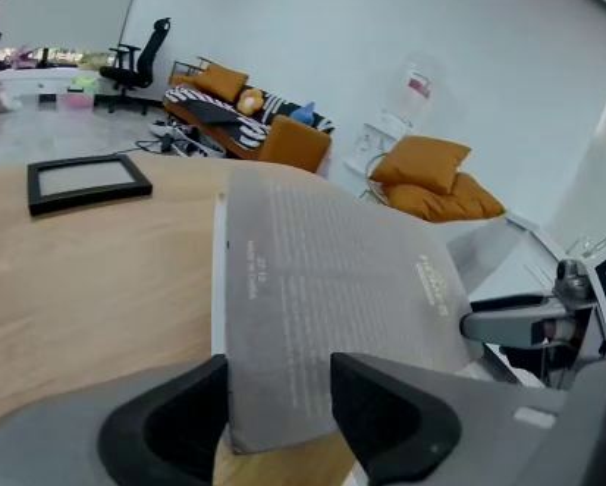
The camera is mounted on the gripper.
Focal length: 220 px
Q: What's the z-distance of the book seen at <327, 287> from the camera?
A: 0.129 m
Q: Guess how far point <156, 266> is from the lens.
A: 0.193 m
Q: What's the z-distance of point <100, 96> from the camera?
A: 1.775 m
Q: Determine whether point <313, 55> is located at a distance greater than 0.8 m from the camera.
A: yes
